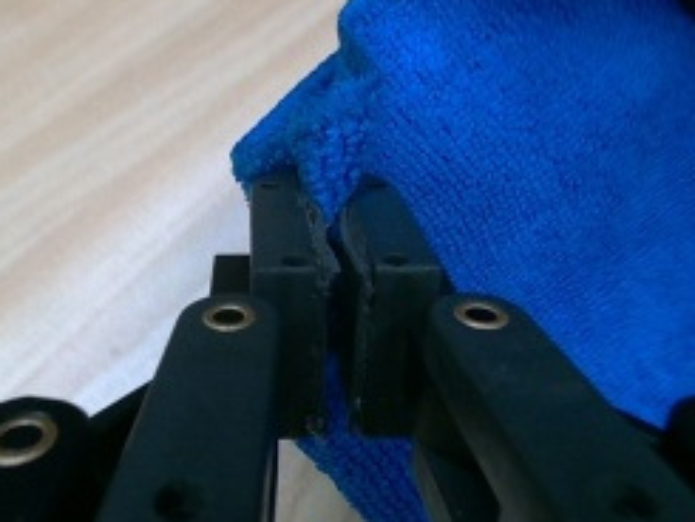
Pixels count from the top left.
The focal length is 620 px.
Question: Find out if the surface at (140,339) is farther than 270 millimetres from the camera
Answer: No.

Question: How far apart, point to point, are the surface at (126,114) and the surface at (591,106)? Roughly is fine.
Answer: Approx. 144 millimetres.

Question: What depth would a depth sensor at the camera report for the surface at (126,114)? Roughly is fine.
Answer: Approx. 203 millimetres.

